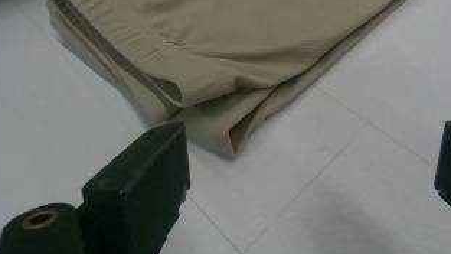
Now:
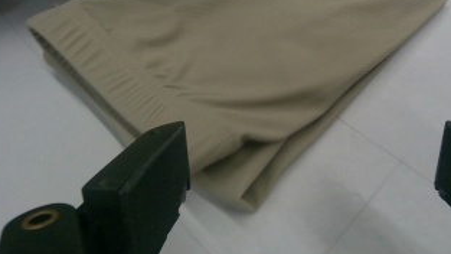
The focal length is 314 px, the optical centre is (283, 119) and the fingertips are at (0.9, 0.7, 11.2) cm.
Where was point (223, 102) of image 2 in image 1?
[220, 54]
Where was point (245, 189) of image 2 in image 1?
[234, 124]
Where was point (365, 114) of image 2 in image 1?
[341, 80]
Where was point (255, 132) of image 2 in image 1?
[248, 76]
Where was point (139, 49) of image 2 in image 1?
[146, 11]
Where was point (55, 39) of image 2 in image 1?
out of view
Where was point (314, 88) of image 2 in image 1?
[301, 46]
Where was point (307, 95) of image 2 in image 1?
[295, 51]
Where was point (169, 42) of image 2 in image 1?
[173, 7]
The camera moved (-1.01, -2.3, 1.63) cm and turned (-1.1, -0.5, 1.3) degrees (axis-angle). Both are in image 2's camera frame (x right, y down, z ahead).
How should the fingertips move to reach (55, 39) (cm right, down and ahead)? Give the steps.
Same point in image 1: out of view, so can't triangulate
Depth by eye: about 15.8 cm
Right of the camera = (x - centre x) * depth / focal length = (55 - 283) * 15.8 / 314 = -11.5 cm
Down from the camera = (y - centre y) * depth / focal length = (39 - 119) * 15.8 / 314 = -4.0 cm
From the fingertips = (right, down, depth) - fingertips = (-11.5, -4.0, 15.8) - (0.9, 0.7, 11.2) = (-12.4, -4.7, 4.6) cm
Between the fingers? no
